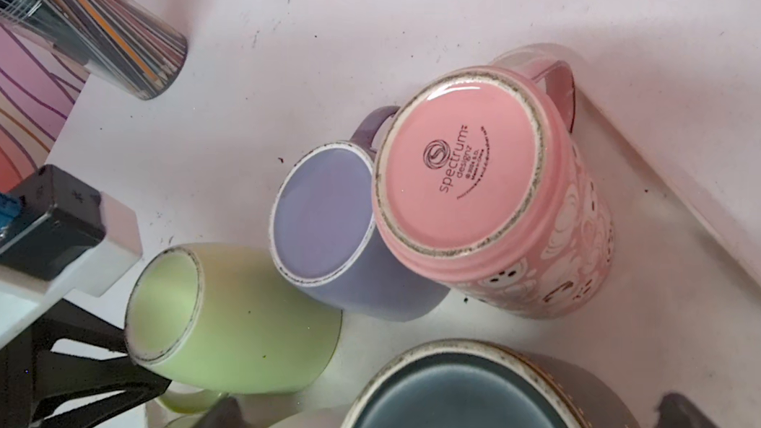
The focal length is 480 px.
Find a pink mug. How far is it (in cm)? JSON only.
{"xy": [492, 214], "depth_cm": 17.6}
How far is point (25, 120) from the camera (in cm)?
63.8
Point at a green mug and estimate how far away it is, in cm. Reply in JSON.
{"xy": [222, 325], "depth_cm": 25.4}
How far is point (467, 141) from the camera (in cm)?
19.6
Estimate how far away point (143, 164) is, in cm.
50.5
